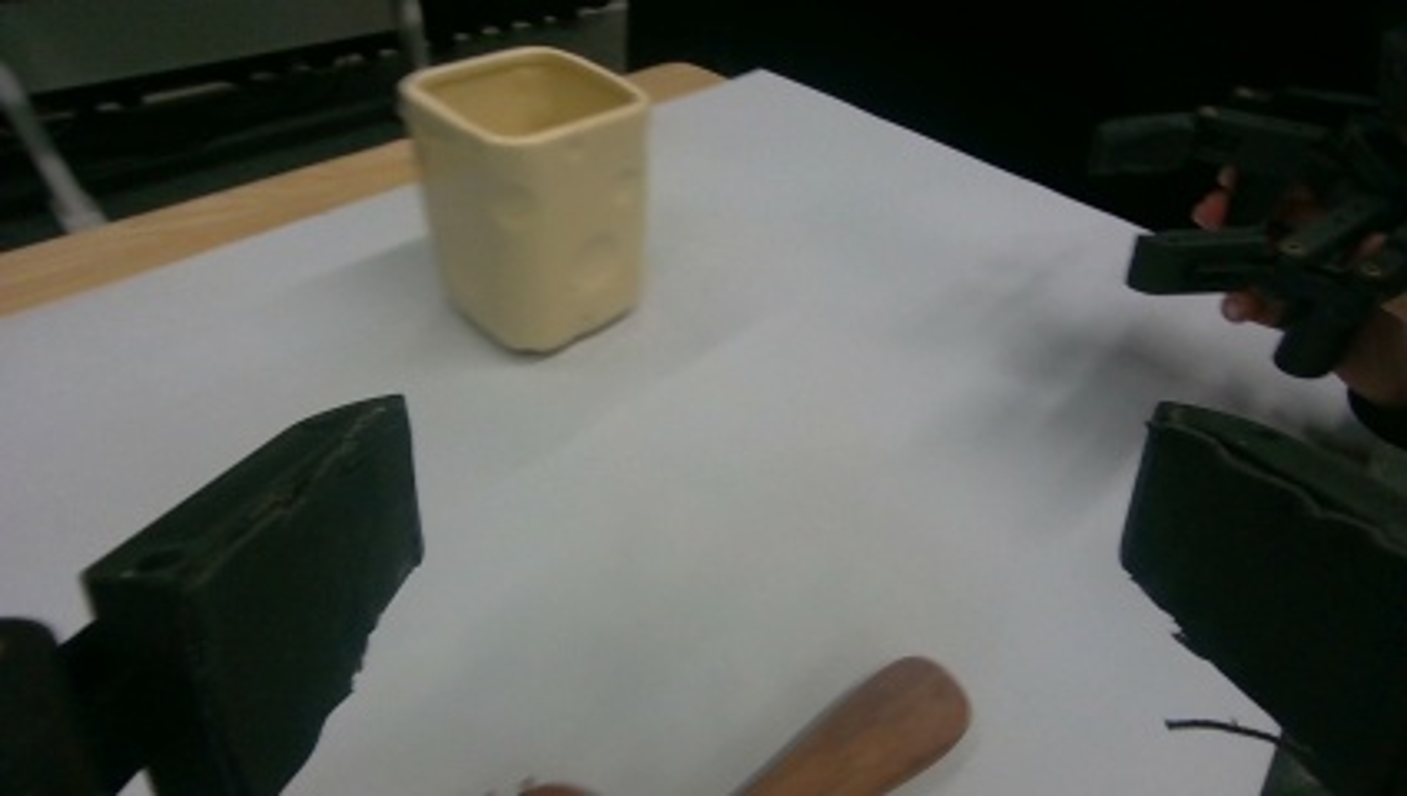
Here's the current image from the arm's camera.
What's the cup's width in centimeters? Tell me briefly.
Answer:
Around 9.8 centimetres across.
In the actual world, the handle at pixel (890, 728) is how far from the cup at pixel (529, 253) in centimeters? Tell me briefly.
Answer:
Roughly 22.2 centimetres in a straight line.
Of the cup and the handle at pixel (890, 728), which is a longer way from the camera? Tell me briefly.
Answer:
The cup, I'd say.
